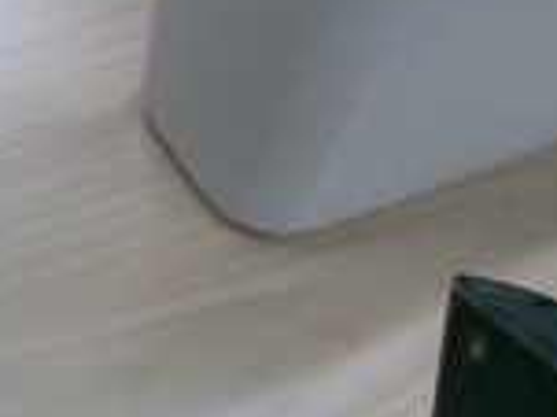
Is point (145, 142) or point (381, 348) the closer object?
point (381, 348)

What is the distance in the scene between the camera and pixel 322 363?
0.627 feet

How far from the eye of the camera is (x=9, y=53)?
22.6 centimetres

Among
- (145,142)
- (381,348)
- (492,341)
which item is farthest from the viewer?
(145,142)

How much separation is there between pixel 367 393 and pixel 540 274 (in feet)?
0.216

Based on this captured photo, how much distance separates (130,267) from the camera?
19.2 cm

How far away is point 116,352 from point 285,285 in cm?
4.7

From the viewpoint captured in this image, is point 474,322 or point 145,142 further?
point 145,142

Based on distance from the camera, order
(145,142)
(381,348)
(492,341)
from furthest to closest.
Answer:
(145,142) > (381,348) > (492,341)

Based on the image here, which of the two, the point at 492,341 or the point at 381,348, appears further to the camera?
the point at 381,348

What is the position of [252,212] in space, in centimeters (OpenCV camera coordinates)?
(-0.7, 0.1, 20.0)

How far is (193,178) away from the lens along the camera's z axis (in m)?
0.210

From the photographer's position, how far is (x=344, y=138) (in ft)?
0.602

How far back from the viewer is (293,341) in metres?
0.192

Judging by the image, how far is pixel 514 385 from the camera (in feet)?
0.293

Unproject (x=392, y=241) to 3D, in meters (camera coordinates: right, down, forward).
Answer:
(0.028, 0.009, 0.221)

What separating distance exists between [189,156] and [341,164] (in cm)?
4.0

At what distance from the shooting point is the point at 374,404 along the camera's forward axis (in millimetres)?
188

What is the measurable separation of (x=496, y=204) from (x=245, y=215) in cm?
7.7

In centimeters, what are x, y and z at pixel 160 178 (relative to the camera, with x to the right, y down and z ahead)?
(-3.2, -0.8, 21.3)

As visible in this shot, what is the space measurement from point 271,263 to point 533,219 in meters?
0.080

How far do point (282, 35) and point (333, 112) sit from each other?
0.82 inches

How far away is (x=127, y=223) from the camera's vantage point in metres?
0.200
